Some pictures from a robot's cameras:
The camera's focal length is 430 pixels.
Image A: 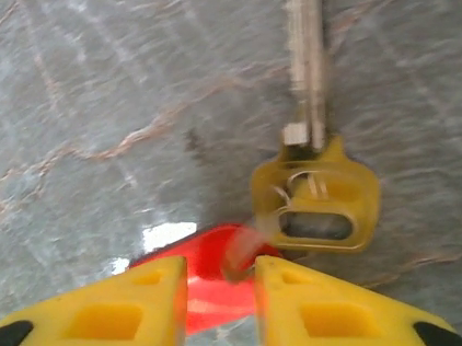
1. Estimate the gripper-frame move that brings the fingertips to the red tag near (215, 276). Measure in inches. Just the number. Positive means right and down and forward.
(-0.1, +0.1, +0.1)
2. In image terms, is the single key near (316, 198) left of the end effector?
no
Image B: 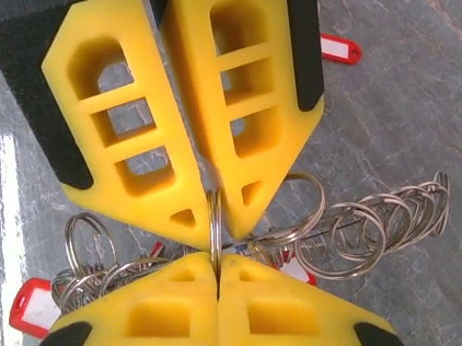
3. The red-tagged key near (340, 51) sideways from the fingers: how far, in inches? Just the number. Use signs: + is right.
+3.9
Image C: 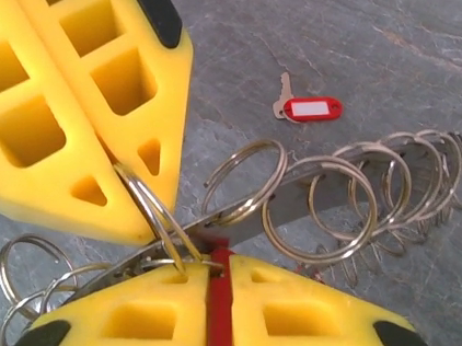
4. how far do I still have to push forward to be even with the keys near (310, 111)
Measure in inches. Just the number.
9.9
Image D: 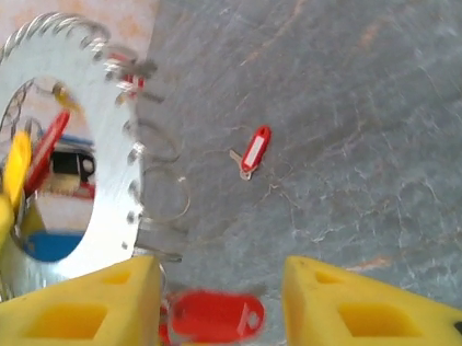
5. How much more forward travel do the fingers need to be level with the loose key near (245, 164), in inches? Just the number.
11.3
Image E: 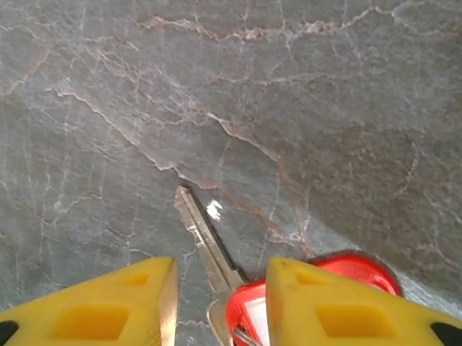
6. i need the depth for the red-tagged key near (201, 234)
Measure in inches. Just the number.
5.0
